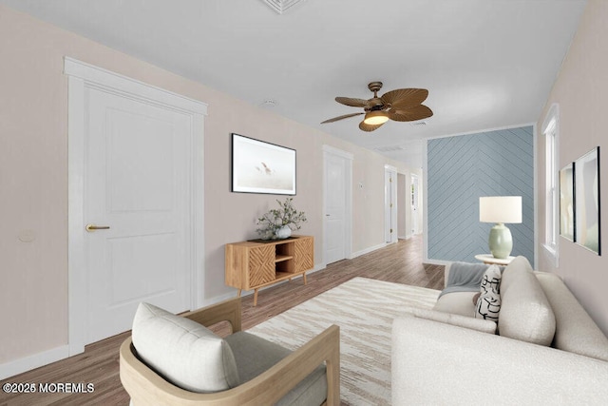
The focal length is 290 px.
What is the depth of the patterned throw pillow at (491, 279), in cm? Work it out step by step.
Edge pixels: (492, 264), (492, 291)
Actual size ~ 17.6 cm
Size in the image = 291 - 264 = 27 px
Depth = focal length * actual size / size in the image = 290 * 17.6 / 27 = 189.0 cm
